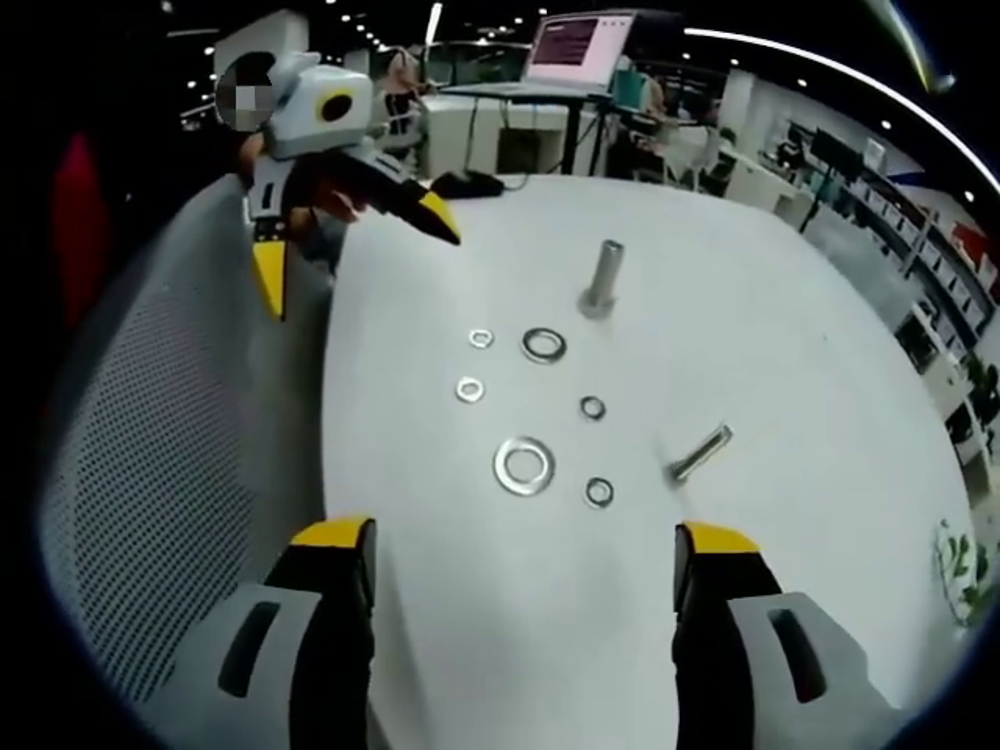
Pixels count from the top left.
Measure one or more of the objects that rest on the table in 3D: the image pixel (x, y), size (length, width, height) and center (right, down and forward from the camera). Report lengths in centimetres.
1. silver metal bolt: [680, 471]; [1.3, 0.8, 5.8]; [11.2, 4.7, 16.3] cm

